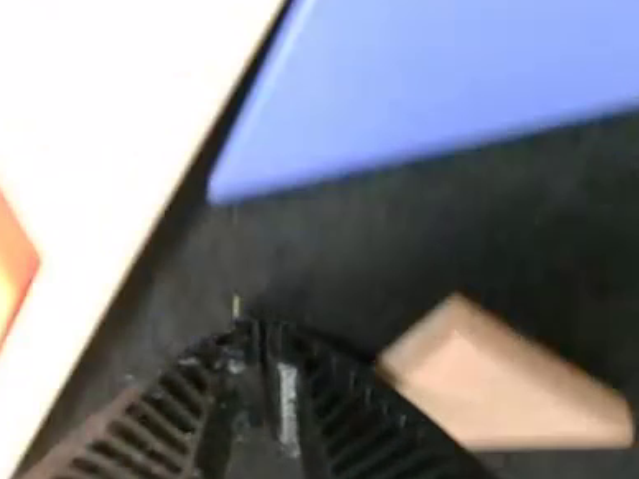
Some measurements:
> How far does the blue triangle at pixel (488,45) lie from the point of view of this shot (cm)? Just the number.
8.2
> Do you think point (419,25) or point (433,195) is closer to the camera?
point (419,25)
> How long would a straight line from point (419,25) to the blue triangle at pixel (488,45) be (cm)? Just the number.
0.8
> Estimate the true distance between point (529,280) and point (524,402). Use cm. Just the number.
1.8
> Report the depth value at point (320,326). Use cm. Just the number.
11.8
